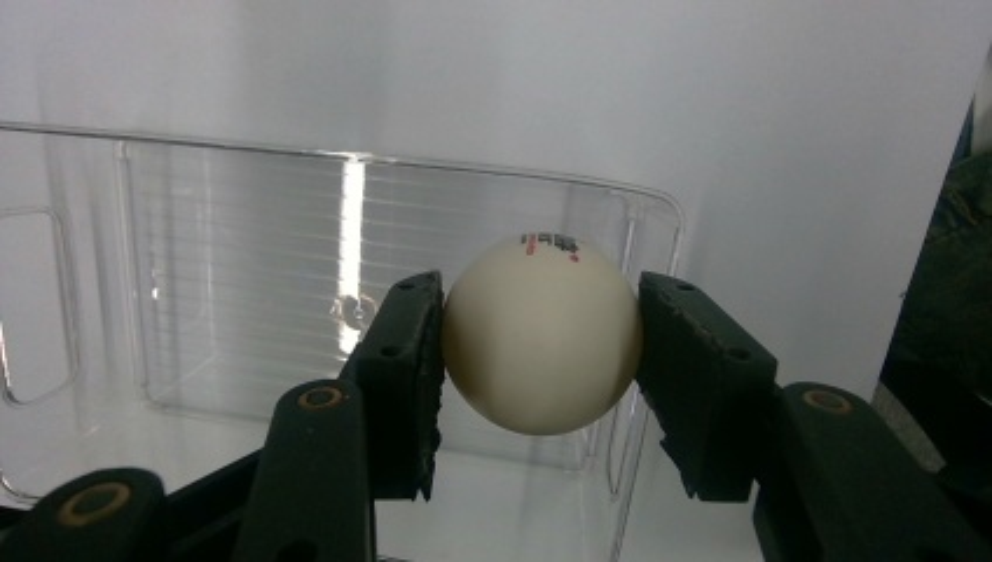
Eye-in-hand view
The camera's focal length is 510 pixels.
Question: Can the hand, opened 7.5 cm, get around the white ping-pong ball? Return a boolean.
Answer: True

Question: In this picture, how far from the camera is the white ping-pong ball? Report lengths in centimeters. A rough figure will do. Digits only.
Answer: 8

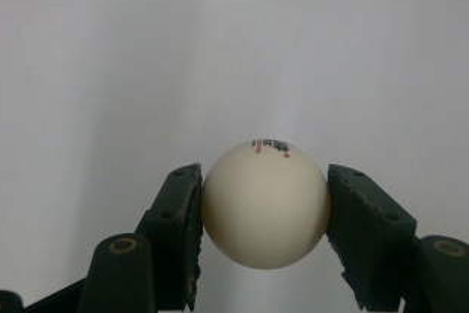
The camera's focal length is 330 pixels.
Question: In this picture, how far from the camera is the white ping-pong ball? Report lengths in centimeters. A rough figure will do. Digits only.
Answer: 8

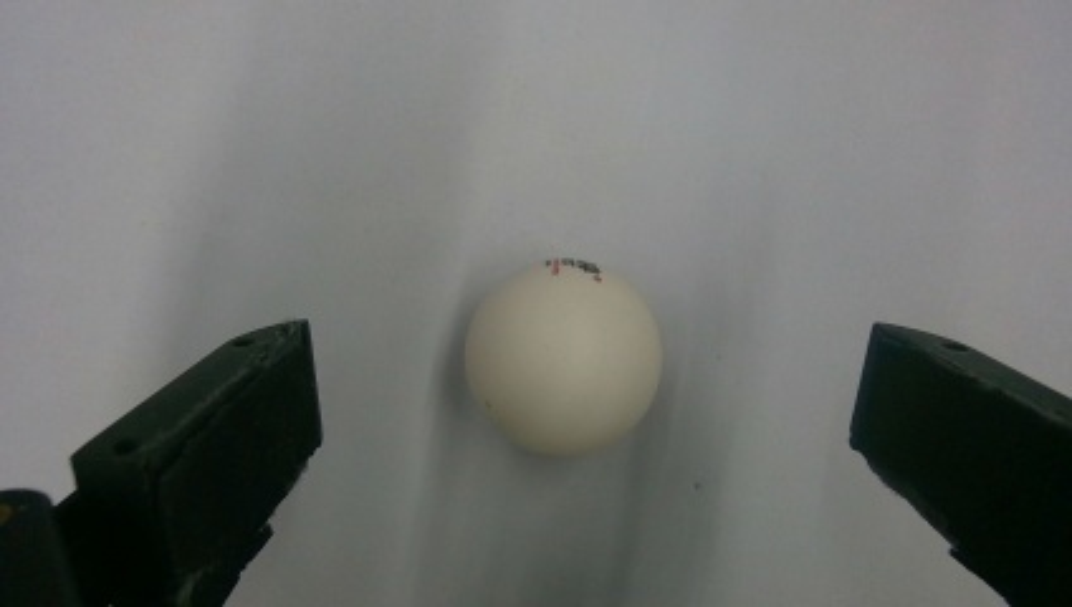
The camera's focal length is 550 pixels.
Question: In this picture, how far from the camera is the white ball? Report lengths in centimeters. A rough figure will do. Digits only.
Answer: 10

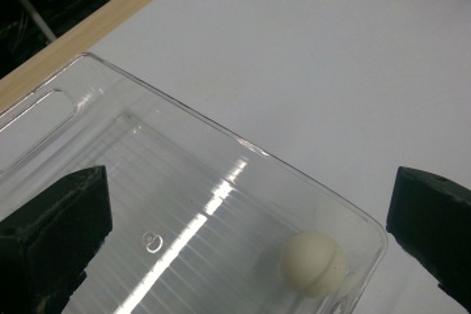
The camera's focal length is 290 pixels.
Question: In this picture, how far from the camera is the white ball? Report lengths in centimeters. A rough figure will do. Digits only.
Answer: 17

